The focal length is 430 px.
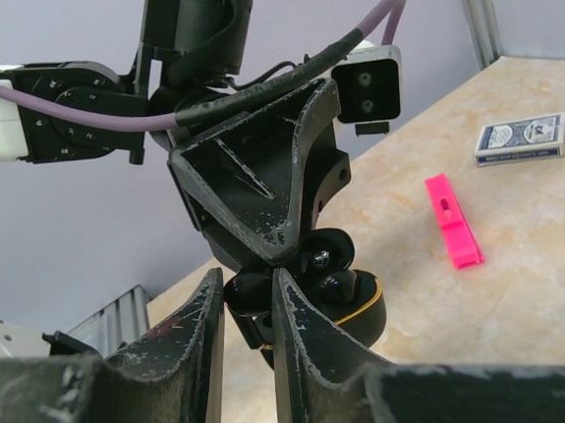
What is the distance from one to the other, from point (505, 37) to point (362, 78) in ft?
1.963

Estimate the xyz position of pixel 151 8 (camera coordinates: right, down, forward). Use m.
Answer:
(-0.079, -0.123, 0.255)

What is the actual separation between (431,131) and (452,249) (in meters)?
0.271

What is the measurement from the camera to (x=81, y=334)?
2.138 ft

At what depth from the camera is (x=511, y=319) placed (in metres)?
0.358

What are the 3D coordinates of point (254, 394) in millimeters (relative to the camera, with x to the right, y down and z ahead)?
(-29, 184, 420)

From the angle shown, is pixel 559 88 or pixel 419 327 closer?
pixel 419 327

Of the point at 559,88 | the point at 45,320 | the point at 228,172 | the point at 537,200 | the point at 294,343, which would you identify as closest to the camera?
the point at 294,343

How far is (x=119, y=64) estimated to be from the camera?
0.567 m

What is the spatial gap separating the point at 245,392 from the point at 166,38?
1.104ft

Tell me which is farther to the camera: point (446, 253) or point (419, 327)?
point (446, 253)

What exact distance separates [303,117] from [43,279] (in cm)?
58.2

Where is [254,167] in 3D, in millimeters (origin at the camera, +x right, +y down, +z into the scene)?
(-14, -21, 206)

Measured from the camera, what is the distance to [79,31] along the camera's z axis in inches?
21.12

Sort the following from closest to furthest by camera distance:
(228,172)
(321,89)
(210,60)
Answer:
(228,172), (321,89), (210,60)

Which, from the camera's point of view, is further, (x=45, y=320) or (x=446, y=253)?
(x=45, y=320)

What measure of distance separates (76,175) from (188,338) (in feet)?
1.925

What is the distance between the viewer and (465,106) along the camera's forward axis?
25.82 inches

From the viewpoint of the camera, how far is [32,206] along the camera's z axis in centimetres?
58.9

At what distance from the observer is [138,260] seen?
0.677 meters

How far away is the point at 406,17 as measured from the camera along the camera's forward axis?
2.282 ft

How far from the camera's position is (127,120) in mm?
228

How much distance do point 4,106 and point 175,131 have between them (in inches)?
4.76
